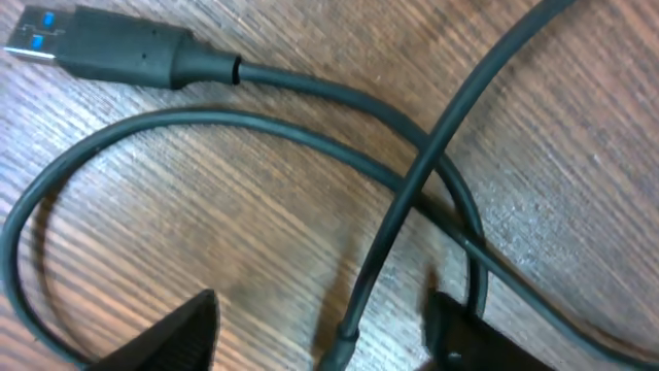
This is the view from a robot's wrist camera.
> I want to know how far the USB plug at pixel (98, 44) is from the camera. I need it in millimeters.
74 mm.
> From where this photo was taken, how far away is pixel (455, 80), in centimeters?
7.6 cm.
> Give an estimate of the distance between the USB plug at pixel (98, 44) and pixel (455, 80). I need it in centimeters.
8.1 cm.
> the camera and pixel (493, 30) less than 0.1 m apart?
Yes.
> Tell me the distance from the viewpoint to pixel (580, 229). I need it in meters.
0.086 m.
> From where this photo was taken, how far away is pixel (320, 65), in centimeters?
7.6 cm.
